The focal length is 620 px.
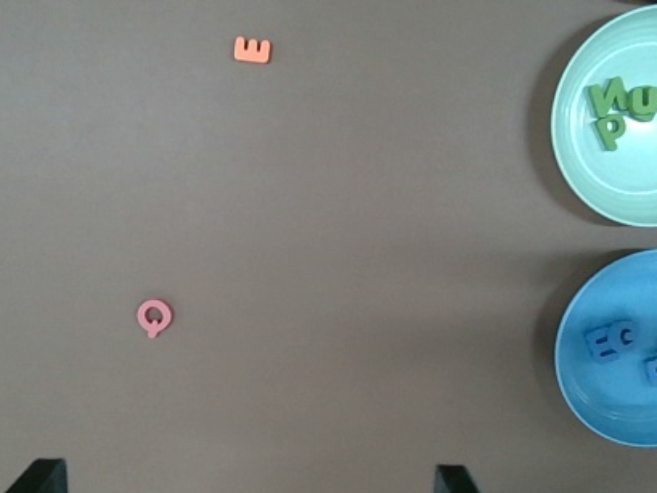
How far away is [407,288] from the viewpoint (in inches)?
24.33

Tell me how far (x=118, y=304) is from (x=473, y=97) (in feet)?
1.302

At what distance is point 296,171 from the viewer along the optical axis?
597 mm

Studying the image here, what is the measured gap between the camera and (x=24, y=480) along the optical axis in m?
0.131

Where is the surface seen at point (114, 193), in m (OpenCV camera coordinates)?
(-0.207, -0.051, 0.590)

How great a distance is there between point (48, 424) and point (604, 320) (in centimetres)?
56.8

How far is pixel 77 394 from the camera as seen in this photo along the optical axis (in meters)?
0.614

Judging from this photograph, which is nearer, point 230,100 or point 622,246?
point 230,100

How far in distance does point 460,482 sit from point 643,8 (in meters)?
0.559

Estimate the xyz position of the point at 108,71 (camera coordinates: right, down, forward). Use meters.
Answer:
(-0.207, -0.164, 0.575)

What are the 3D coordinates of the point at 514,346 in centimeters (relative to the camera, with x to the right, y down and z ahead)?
(18.5, 10.0, 63.2)

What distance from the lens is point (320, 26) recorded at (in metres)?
0.581

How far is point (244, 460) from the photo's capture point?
63.3 centimetres

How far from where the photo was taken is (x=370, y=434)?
636 mm

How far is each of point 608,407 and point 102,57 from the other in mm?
600

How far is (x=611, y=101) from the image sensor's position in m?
0.594

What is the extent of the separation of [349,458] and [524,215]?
30.0 centimetres

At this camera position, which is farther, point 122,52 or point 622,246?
point 622,246

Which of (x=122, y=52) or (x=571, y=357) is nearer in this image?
(x=122, y=52)

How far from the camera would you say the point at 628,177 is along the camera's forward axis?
60.9 cm

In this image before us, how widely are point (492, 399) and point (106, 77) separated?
0.492m
